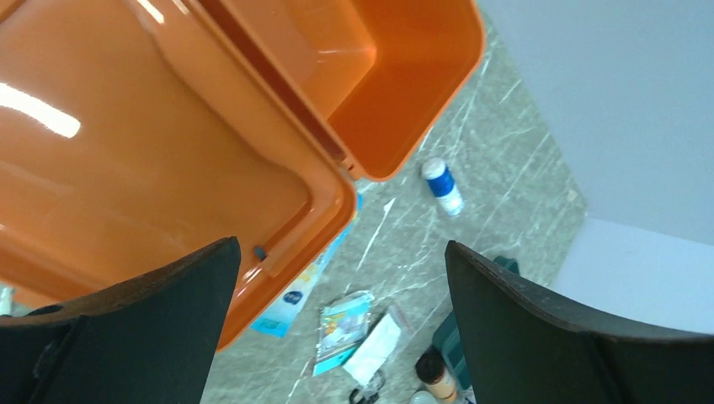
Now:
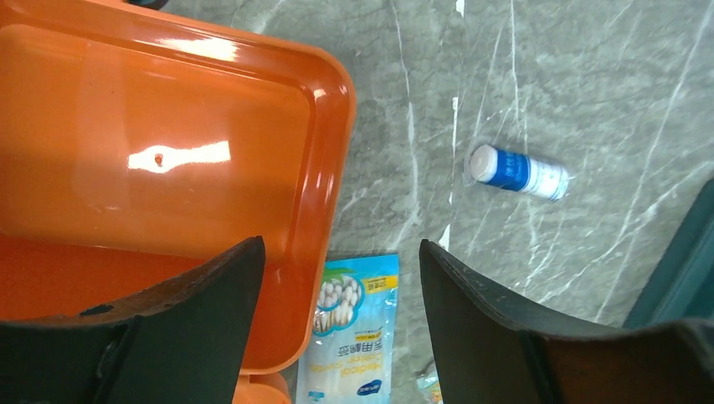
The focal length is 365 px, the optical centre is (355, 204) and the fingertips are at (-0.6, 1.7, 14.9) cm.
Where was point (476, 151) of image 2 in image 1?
[430, 159]
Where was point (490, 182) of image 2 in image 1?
[432, 180]
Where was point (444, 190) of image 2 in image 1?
[403, 173]
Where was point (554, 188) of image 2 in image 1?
[456, 206]
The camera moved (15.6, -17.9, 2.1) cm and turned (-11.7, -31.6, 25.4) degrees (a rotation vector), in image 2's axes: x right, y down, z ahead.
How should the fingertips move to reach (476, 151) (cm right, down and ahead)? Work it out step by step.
In image 1: (430, 159)
Lens distortion: small
Corrected for the turn = (430, 159) rotated by (11.7, 31.6, -25.4) degrees = (641, -44)
Shift in y = -44 - 151 = -195 px
Pixels from centre = -44 - 204 = -248 px
Depth = (focal length * move down - pixels from centre * move ahead) / shift = (365 * (-17.9) - (-248) * 2.1) / (-195) = (-6533.5 - (-520.8)) / (-195) = -6012.7 / (-195) = 30.8 cm
Right of the camera = (x - centre x) * depth / focal length = (476 - 355) * 30.8 / 365 = 10.2 cm
Down from the camera = (y - centre y) * depth / focal length = (151 - 204) * 30.8 / 365 = -4.5 cm
From the fingertips = (right, down, depth) - fingertips = (10.2, -4.5, 30.8) - (-0.6, 1.7, 14.9) = (10.8, -6.2, 15.9) cm
Would closing now pinch that exact spot? no
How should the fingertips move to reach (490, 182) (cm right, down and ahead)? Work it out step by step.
In image 1: (432, 180)
Lens distortion: small
Corrected for the turn = (432, 180) rotated by (11.7, 31.6, -25.4) degrees = (656, -18)
Shift in y = -18 - 182 = -200 px
Pixels from centre = -18 - 204 = -222 px
Depth = (focal length * move down - pixels from centre * move ahead) / shift = (365 * (-17.9) - (-222) * 2.1) / (-200) = (-6533.5 - (-466.2)) / (-200) = -6067.3 / (-200) = 30.3 cm
Right of the camera = (x - centre x) * depth / focal length = (490 - 355) * 30.3 / 365 = 11.2 cm
Down from the camera = (y - centre y) * depth / focal length = (182 - 204) * 30.3 / 365 = -1.8 cm
From the fingertips = (right, down, depth) - fingertips = (11.2, -1.8, 30.3) - (-0.6, 1.7, 14.9) = (11.8, -3.5, 15.4) cm
Would closing now pinch that exact spot? no
